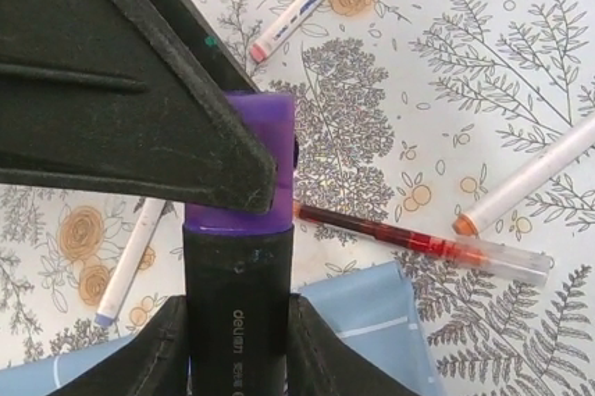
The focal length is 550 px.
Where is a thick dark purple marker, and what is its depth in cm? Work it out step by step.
Location: (237, 253)
Edge pixels: (187, 281), (290, 282)
Size in the image = √((290 - 187)² + (282 - 281)²) = 103 px
Real size ≈ 2.6 cm
Depth = focal length × real size / size in the image = 550 × 2.6 / 103 = 13.9 cm
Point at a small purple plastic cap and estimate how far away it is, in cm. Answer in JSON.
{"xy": [267, 111], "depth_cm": 12.6}
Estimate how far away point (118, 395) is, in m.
0.081
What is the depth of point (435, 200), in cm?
28.9
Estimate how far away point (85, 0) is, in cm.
11.1
